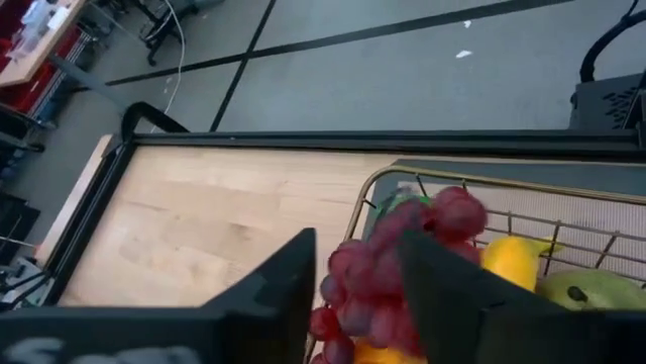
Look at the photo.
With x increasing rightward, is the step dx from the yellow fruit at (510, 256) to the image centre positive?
no
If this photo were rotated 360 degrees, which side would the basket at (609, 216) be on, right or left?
right
